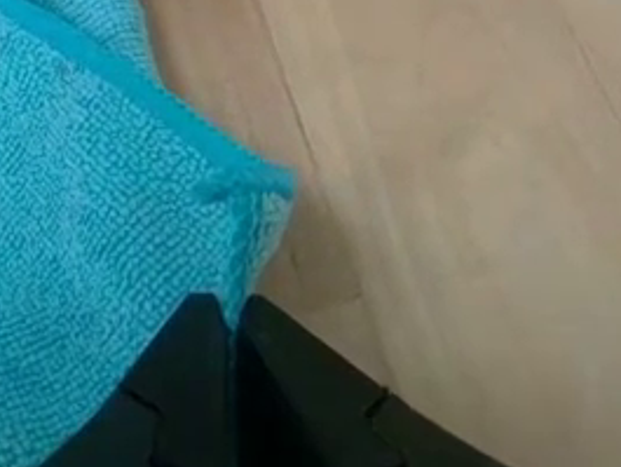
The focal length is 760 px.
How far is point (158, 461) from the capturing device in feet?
0.201

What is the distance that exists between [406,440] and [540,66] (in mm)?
88

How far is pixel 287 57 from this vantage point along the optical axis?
152mm

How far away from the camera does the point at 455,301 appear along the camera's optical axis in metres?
0.133

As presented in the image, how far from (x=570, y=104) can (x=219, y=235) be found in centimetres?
6.2

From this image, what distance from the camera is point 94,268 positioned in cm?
13.6

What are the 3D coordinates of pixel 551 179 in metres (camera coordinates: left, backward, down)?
(-0.038, -0.133, -0.009)

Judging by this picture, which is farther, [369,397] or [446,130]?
[446,130]

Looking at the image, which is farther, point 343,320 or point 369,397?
point 343,320

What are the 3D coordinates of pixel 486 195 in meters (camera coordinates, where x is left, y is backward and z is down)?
(-0.028, -0.135, -0.006)

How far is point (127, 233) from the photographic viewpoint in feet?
0.447

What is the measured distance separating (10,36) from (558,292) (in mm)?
116

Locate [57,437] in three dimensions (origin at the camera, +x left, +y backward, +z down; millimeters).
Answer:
(45, -130, 36)

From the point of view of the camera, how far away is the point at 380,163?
14.1cm

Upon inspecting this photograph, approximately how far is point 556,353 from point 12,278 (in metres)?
0.096

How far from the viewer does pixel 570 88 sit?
136 millimetres

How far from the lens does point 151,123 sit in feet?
0.459

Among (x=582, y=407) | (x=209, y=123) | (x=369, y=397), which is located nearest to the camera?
(x=369, y=397)

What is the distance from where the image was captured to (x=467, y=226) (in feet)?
0.443

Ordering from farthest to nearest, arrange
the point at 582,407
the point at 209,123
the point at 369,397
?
the point at 209,123 → the point at 582,407 → the point at 369,397

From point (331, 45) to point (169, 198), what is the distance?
0.144 ft

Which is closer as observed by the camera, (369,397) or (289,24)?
(369,397)

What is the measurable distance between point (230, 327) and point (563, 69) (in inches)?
2.99
